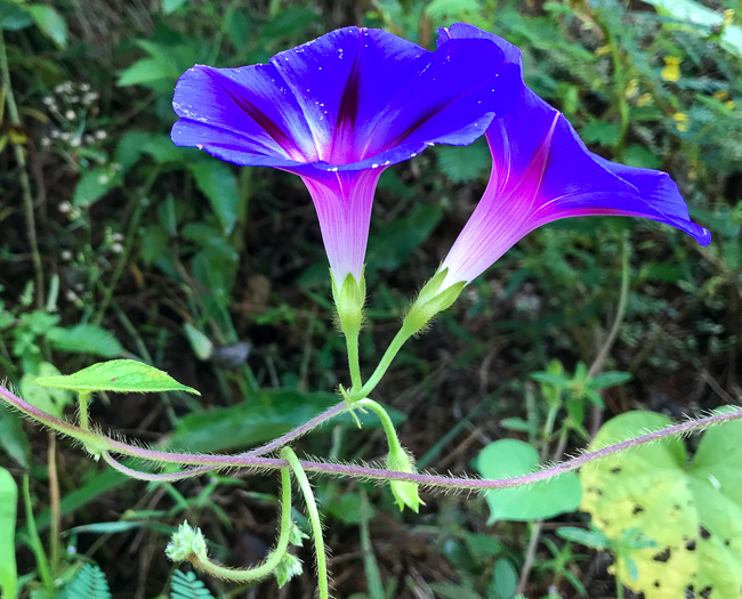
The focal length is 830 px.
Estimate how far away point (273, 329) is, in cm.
23.4
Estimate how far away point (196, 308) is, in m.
0.226
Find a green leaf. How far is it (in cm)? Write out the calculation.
Location: (259, 421)
Edges: (172, 435), (398, 412)
Size in pixels = √((398 − 172)² + (435 − 412)²) = 227 px
Real size ≈ 5.0 cm
Distance = focal length × real size / size in pixels = 830 × 5.0 / 227 = 18.3 cm
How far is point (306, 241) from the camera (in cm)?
24.6
